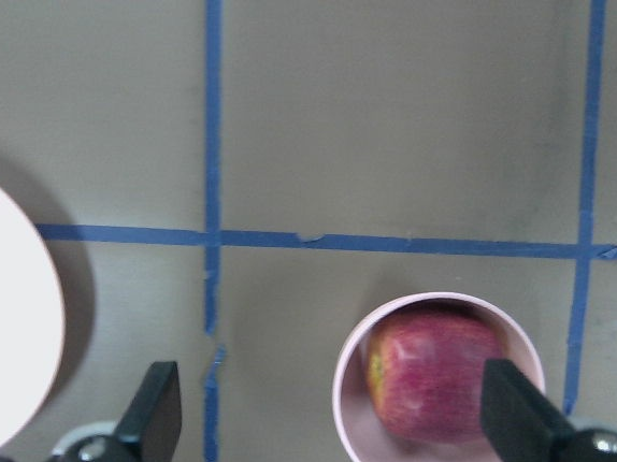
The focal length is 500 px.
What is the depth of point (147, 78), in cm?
30.1
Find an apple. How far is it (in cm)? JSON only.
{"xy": [428, 351], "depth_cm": 26.9}
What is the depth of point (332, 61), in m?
0.306
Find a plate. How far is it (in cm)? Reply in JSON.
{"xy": [0, 289], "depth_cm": 30.5}
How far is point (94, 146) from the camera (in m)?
0.304
